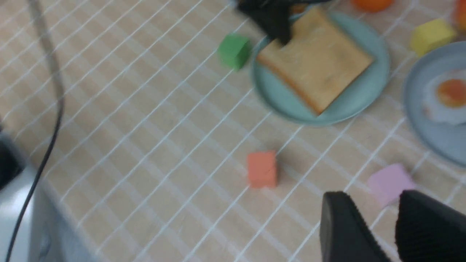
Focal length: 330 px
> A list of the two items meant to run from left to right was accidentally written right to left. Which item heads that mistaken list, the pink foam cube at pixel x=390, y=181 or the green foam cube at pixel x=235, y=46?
The pink foam cube.
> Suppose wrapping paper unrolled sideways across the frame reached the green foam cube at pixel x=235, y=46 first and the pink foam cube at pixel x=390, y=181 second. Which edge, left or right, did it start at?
Left.
